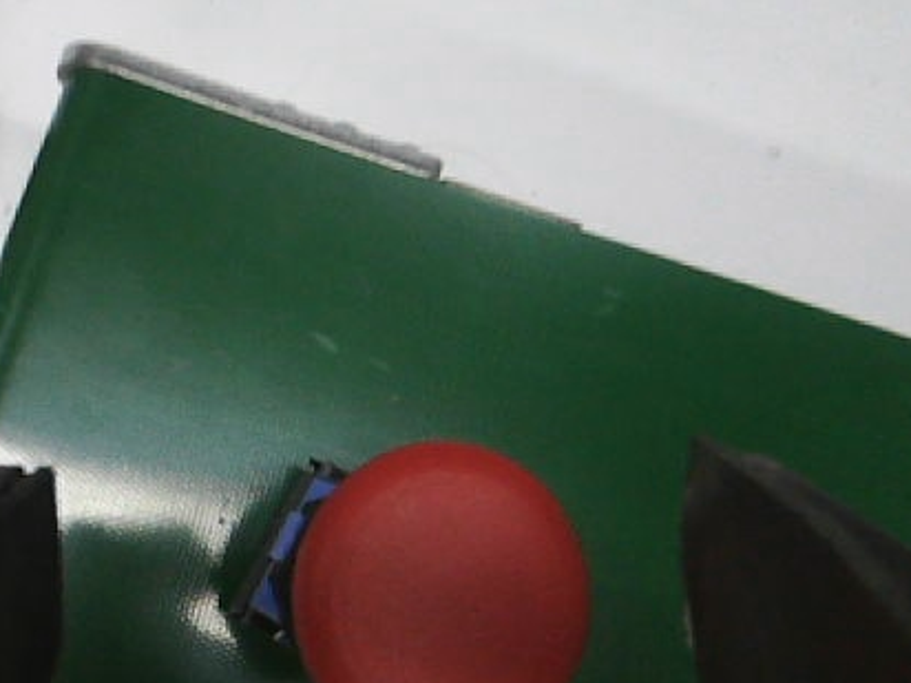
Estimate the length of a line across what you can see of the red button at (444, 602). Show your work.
Real size ≈ 3.9 cm
Edge pixels: (292, 602), (589, 602)
Size in the image = 589 - 292 = 297 px
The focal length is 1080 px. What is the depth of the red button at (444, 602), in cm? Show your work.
Depth = focal length × real size / size in the image = 1080 × 3.9 / 297 = 14.2 cm
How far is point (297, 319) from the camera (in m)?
0.21
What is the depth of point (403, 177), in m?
0.22
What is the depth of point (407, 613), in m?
0.14
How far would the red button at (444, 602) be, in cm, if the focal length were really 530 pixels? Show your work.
Depth = focal length × real size / size in the image = 530 × 3.9 / 297 = 7.0 cm
